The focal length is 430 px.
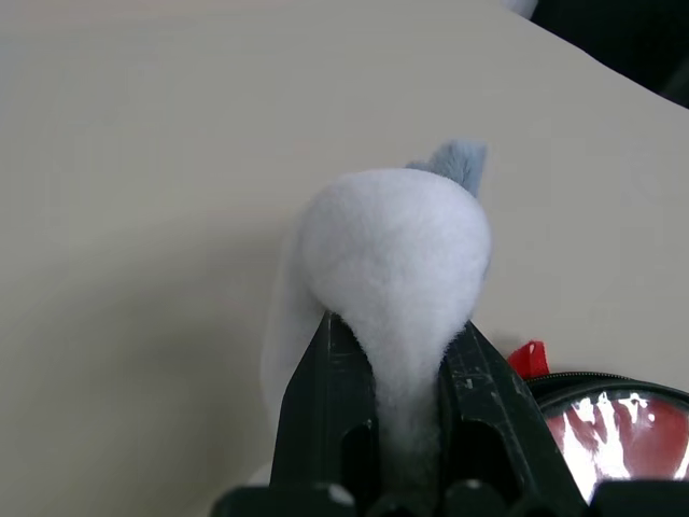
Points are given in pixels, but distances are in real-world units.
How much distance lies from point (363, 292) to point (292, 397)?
0.02 m

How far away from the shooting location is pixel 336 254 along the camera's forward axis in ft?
0.26

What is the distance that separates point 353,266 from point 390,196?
0.01 m

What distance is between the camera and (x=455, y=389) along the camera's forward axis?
0.205ft

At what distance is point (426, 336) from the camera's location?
67 millimetres

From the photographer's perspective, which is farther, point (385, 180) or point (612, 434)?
point (612, 434)

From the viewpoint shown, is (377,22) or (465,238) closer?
(465,238)

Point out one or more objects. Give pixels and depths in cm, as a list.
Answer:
- soft white fluffy charm (392, 253): 7.0 cm

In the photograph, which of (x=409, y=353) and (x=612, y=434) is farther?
(x=612, y=434)

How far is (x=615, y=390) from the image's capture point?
0.20 metres

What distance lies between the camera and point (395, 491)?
6.5 cm

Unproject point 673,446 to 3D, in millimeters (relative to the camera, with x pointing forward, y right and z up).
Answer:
(195, 152, -86)

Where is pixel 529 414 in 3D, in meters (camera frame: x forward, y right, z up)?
(0.061, 0.027, -0.022)

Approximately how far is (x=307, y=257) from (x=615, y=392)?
0.609 feet

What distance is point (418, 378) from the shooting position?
0.07 meters

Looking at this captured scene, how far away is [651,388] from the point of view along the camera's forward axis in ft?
0.67

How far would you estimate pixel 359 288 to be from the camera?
7.1cm
